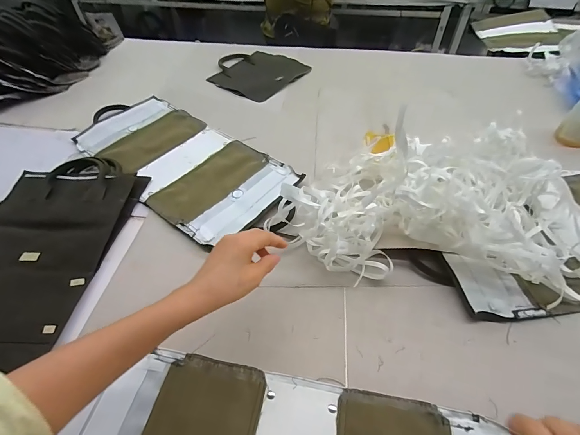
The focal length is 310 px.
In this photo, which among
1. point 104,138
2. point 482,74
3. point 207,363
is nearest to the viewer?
point 207,363

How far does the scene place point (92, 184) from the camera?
59.2 centimetres

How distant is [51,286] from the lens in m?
0.460

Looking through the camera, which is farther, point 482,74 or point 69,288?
point 482,74

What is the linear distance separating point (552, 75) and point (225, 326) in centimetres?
113.5

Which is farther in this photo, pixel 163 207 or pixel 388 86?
pixel 388 86

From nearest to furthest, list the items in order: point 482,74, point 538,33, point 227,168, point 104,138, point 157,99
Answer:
point 227,168 → point 104,138 → point 157,99 → point 482,74 → point 538,33

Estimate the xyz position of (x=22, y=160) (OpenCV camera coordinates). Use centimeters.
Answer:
(-62.6, -13.4, 72.3)

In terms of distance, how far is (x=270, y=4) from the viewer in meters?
1.641

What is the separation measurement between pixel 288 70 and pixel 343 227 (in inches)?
26.70

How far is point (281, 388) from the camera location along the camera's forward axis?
376mm

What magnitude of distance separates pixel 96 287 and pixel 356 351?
1.300 ft

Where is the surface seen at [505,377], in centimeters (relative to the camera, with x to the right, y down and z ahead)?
(26.9, 20.0, 38.7)

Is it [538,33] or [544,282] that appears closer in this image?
[544,282]

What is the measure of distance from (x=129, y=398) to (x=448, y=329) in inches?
16.25

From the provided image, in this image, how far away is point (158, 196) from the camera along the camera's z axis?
0.601 m

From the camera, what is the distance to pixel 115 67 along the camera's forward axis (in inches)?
40.00

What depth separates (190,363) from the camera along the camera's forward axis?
0.390 metres

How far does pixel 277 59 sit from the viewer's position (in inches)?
40.51

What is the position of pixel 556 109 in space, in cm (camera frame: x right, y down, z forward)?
(69.5, -28.1, 80.5)

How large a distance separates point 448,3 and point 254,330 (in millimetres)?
2341

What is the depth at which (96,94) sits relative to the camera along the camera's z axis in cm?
94.7

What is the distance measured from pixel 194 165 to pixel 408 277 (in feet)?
1.582
